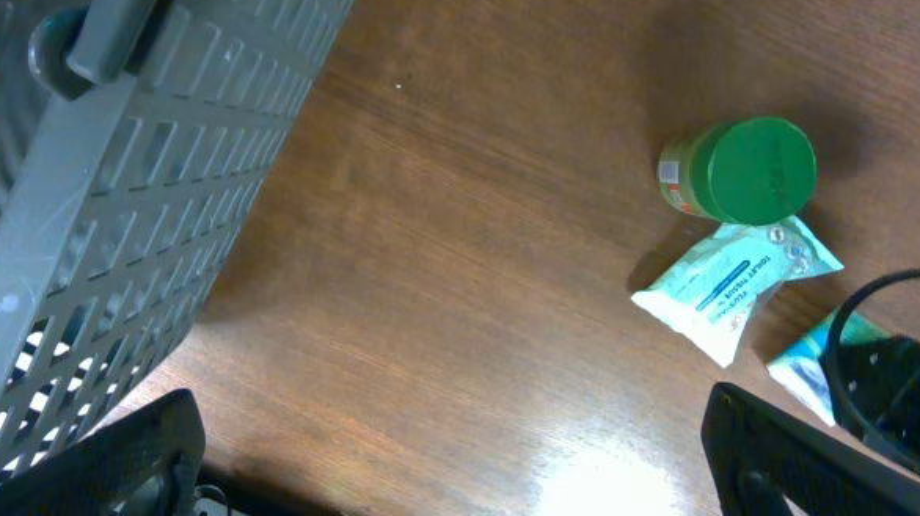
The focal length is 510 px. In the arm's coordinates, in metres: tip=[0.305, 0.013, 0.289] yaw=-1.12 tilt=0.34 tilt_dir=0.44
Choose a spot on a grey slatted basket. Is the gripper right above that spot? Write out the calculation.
Grey slatted basket: at (126, 156)
Going straight down, the gripper lands at: (456, 235)
Error right in the picture ≈ -0.109 m
Error up in the picture ≈ 0.050 m
Picture right, in the arm's axes = (cos(yaw), sin(yaw)) = (cos(-1.12), sin(-1.12)) = (0.436, -0.900)
Picture up, in the arm's axes = (-sin(yaw), cos(yaw)) = (0.900, 0.436)
Move = error right × picture right + error up × picture up = -0.109 × (0.436, -0.900) + 0.050 × (0.900, 0.436) = (-0.003, 0.120) m
Goal = tip + move = (0.305, 0.013) + (-0.003, 0.120) = (0.302, 0.133) m
Distance to move = √((-0.003)² + 0.120²) = 0.120 m
Lined up (within 0.02 m)? 0.120 ≥ 0.02, so no
